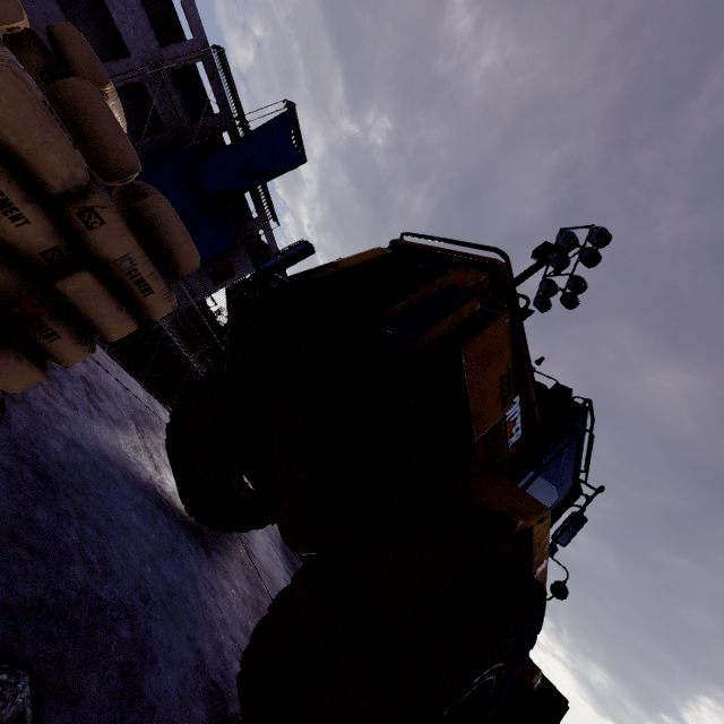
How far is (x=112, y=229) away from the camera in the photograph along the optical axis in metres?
1.43

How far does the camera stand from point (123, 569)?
7.02 ft

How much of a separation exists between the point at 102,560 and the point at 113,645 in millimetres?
483

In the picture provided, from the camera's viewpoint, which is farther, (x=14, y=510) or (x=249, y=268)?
(x=249, y=268)

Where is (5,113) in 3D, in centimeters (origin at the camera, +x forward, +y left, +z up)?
(108, 106, 74)

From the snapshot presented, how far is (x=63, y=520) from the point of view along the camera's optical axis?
193cm

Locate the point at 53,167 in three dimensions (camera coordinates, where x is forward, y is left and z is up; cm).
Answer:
(122, 104, 65)

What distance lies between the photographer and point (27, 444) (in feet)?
6.79

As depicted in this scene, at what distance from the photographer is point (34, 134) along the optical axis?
114cm

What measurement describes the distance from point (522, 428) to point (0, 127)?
160 inches

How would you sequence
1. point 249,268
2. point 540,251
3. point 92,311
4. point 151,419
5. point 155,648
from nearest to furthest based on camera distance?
1. point 92,311
2. point 155,648
3. point 151,419
4. point 540,251
5. point 249,268

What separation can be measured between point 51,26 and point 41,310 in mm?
1898

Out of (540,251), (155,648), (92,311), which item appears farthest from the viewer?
(540,251)

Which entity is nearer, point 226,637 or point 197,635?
point 197,635

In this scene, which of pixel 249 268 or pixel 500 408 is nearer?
pixel 500 408

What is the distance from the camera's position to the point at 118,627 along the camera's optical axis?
5.88 ft

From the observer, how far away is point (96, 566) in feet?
6.36

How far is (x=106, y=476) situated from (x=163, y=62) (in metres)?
29.1

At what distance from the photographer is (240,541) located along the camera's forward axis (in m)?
5.02

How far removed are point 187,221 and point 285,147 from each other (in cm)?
933

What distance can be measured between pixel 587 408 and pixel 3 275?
487 cm

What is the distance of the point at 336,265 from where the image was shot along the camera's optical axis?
314cm

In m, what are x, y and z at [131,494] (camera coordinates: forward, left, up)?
(2.87, 1.82, -1.05)
